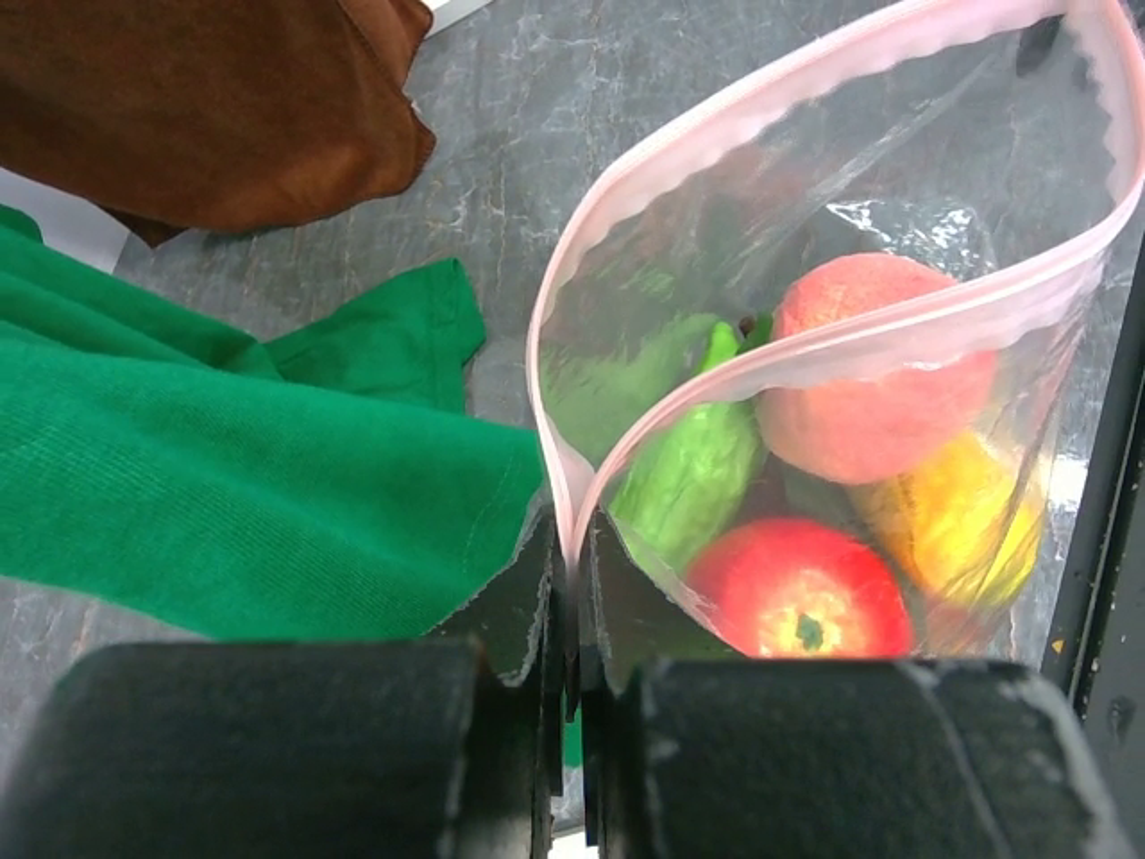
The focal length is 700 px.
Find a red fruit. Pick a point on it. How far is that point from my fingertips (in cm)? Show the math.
Where the fingertips would meet: at (575, 520), depth: about 14.9 cm
Red fruit: at (793, 589), depth: about 22.0 cm
Forward = object depth - fingertip depth = 22.0 - 14.9 = 7.1 cm
Right of the fingertips: about 6.8 cm
Down from the fingertips: about 3.1 cm
Total distance = sqrt(forward^2 + right^2 + down^2) = sqrt(7.1^2 + 6.8^2 + 3.1^2) = 10.3 cm
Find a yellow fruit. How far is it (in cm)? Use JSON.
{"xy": [952, 519], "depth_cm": 22.9}
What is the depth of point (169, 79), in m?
0.405
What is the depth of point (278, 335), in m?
0.515
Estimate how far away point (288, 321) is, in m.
0.515
